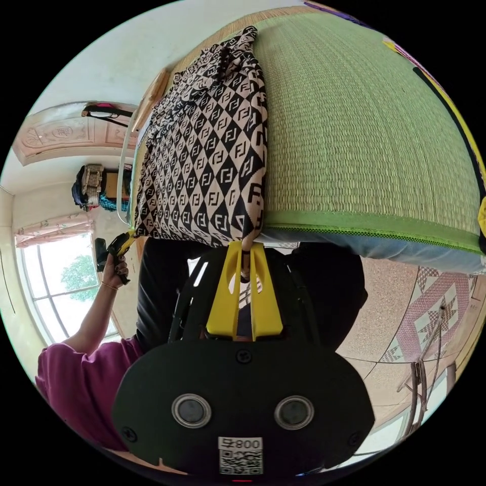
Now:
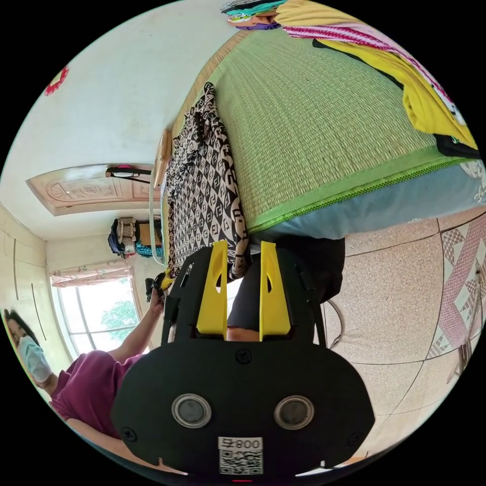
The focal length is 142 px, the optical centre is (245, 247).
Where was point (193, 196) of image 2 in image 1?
[184, 144]
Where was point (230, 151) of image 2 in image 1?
[265, 102]
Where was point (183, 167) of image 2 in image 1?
[179, 105]
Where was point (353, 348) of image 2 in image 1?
hidden
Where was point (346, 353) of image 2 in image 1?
hidden
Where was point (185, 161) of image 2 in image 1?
[186, 98]
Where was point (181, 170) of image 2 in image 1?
[176, 109]
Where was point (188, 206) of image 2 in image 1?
[173, 155]
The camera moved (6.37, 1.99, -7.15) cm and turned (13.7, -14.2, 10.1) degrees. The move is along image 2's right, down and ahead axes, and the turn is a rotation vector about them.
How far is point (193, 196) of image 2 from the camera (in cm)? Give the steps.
In image 1: (184, 144)
Lens distortion: too large to triangulate
Estimated depth ≈ 41.7 cm
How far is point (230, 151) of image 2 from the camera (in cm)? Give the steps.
In image 1: (265, 102)
Lens distortion: too large to triangulate
Estimated depth ≈ 24.8 cm
